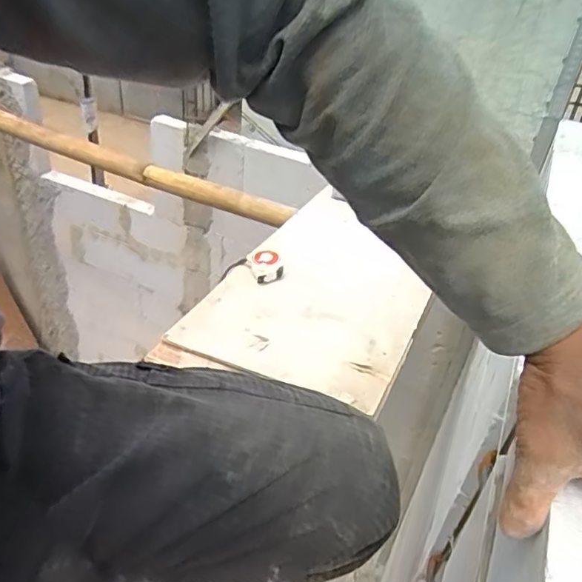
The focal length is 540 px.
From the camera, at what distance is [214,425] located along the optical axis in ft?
1.20

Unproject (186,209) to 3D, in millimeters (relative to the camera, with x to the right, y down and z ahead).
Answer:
(-474, -367, 2507)

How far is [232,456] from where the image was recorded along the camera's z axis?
0.36 metres

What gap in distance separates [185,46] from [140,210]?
2.55 metres

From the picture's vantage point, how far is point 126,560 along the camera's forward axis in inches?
13.60

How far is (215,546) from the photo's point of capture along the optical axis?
0.35 meters

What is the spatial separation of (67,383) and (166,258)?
2370 millimetres

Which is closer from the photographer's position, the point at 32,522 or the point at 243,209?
the point at 32,522

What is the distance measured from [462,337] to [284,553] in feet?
5.95

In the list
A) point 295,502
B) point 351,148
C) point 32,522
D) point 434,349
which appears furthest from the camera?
point 434,349

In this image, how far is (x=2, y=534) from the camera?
319 mm

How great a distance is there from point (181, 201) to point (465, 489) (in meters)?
2.10

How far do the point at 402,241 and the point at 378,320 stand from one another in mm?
782

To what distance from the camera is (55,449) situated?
0.37m

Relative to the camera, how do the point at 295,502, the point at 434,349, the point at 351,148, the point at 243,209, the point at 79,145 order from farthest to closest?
the point at 434,349, the point at 79,145, the point at 243,209, the point at 295,502, the point at 351,148

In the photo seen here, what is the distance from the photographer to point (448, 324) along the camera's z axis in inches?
82.17

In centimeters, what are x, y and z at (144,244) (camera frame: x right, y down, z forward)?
(-72.8, -22.8, 273.9)

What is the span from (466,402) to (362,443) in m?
1.53

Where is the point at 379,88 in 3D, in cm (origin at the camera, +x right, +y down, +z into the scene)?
(4.0, -9.1, 24.7)

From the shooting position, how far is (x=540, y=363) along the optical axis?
0.861 ft

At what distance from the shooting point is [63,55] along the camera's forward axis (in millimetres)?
222

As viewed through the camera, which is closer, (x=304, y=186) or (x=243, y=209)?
(x=243, y=209)

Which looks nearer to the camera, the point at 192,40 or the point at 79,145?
the point at 192,40
